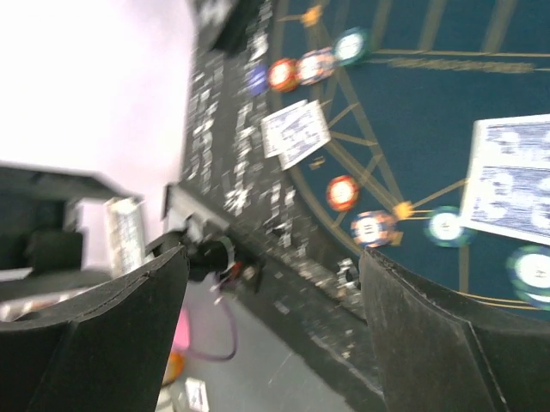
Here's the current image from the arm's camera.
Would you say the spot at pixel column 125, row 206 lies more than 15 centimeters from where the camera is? Yes.
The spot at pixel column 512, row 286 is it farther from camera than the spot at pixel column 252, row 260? No.
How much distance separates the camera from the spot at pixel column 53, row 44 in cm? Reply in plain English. Estimated at 61.8 centimeters.
